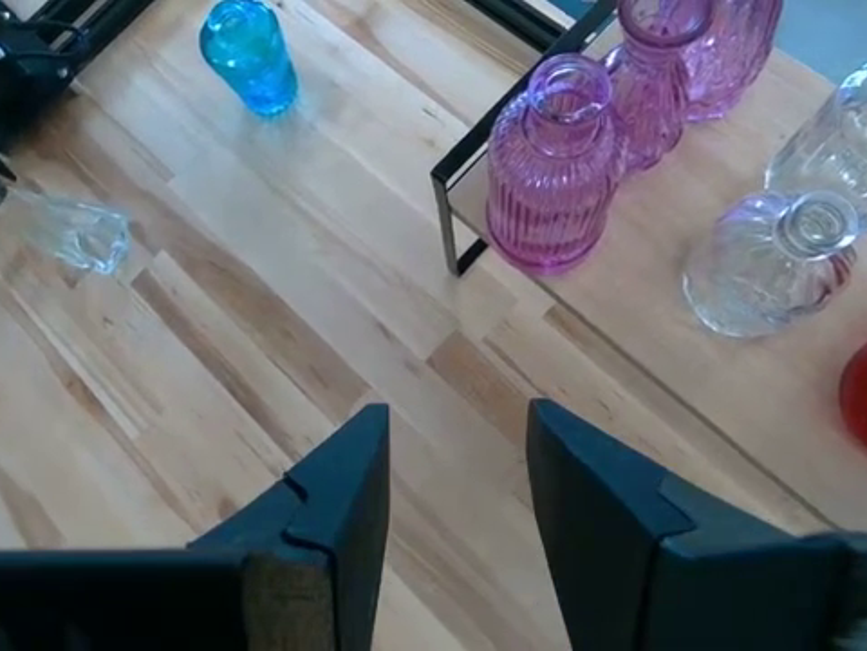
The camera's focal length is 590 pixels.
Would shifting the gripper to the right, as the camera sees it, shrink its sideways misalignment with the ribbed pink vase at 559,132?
yes
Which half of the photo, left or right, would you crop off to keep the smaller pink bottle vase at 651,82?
left
